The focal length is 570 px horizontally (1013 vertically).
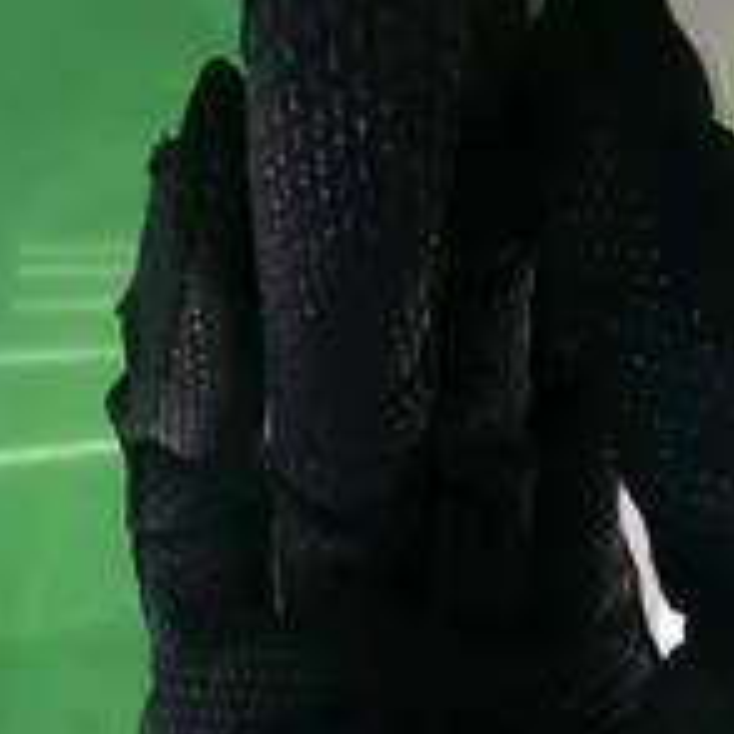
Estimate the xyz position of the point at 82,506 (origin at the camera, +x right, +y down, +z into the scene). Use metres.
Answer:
(-0.569, 0.156, 1.155)

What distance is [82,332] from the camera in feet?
3.638

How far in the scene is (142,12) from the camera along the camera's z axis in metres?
1.072

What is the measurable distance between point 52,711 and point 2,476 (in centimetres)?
29.3

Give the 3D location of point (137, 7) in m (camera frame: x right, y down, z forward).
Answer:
(-0.439, -0.387, 1.067)

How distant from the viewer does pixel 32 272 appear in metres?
1.066

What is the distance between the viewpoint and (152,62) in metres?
1.088

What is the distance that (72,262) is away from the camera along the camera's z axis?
3.561 feet

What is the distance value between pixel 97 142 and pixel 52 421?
1.044ft

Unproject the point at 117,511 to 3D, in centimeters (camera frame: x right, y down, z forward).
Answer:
(-51.0, 16.5, 118.0)

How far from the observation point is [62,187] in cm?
106.3

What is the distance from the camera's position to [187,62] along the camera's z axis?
1.110 m

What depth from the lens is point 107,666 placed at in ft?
3.979

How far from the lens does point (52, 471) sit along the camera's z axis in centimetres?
112.7
